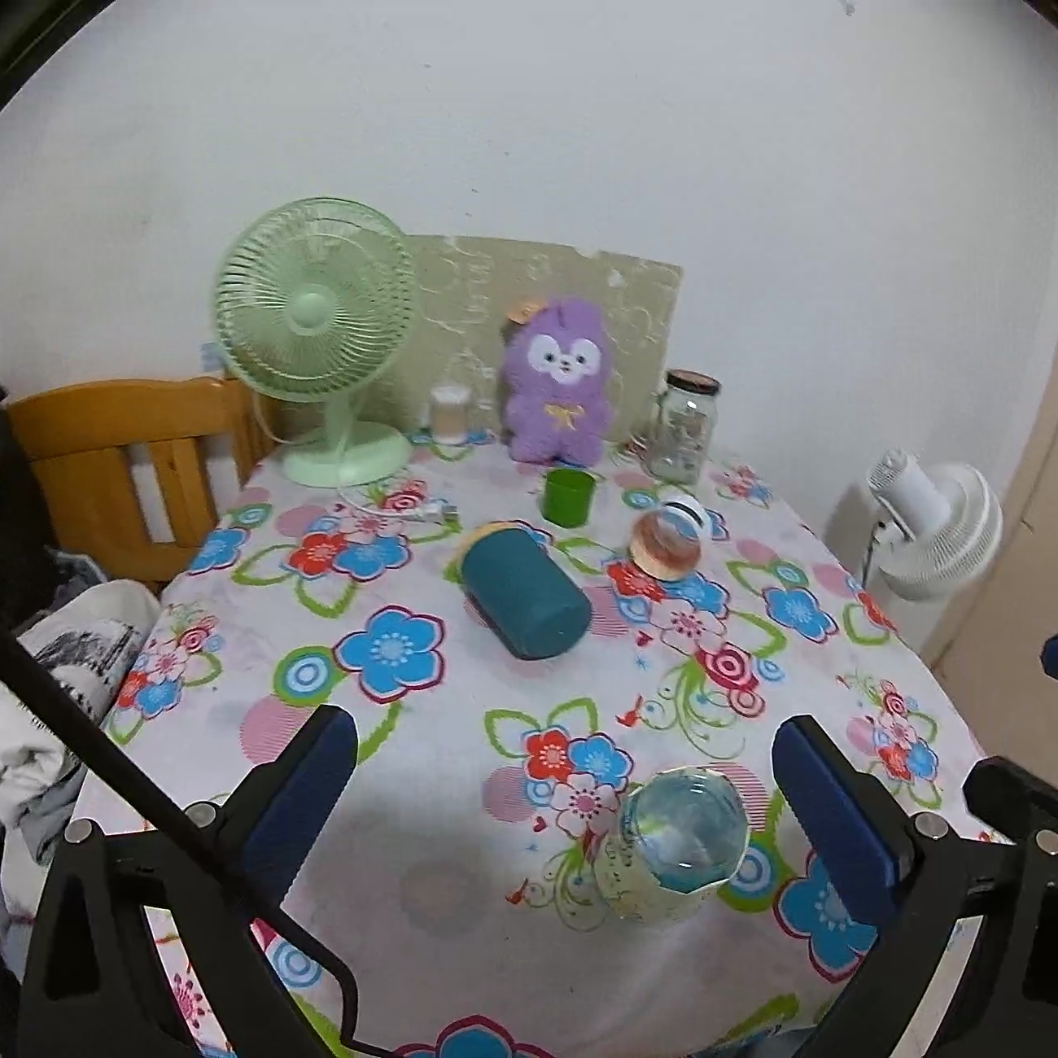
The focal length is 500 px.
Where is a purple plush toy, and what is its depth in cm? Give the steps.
Position in the image: (558, 358)
Opposite edges: (508, 383), (604, 381)
Size in pixels = √((604 − 508)² + (383 − 381)²) = 96 px
True size ≈ 12.3 cm
Depth = focal length × true size / size in pixels = 500 × 12.3 / 96 = 64.1 cm
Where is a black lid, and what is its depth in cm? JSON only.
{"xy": [685, 380], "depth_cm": 57.0}
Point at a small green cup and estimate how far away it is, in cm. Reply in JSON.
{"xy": [567, 490], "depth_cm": 49.2}
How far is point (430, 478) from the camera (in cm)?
57.4
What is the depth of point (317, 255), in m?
0.353
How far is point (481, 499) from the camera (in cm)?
54.5
